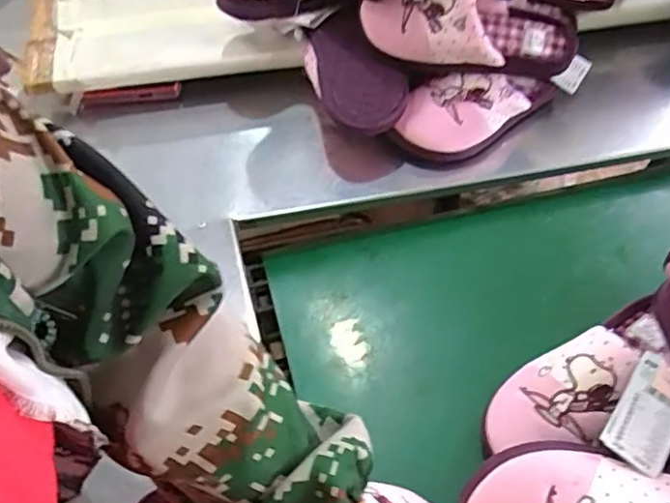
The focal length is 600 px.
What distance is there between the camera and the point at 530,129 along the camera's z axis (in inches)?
29.48

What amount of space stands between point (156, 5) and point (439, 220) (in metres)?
0.524

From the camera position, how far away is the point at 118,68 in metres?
0.825

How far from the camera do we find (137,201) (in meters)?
0.282

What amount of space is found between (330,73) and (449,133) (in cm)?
16.4

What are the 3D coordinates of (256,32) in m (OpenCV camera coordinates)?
(-0.100, -0.283, 0.810)

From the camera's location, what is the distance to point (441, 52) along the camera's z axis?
69.6cm

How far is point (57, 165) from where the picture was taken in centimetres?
25.4

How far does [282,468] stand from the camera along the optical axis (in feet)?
0.992

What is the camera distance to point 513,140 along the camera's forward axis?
730 millimetres

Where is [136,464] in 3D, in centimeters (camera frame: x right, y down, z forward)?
(-10.0, 10.9, 30.2)

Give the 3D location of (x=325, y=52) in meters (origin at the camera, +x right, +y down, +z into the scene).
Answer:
(-0.010, -0.242, 0.757)

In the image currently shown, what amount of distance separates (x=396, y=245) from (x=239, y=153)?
0.770ft

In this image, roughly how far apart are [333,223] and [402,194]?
0.087m

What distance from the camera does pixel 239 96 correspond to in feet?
2.682

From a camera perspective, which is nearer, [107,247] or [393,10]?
[107,247]

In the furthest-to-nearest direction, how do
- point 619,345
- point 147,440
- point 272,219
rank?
point 272,219
point 619,345
point 147,440

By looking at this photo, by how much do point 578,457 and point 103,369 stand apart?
329 millimetres

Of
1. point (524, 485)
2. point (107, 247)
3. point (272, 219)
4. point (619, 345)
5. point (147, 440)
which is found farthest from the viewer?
point (272, 219)

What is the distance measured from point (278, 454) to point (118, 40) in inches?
27.61

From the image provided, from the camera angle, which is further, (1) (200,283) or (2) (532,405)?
(2) (532,405)

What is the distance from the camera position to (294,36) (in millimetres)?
783

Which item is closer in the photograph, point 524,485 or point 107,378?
point 107,378
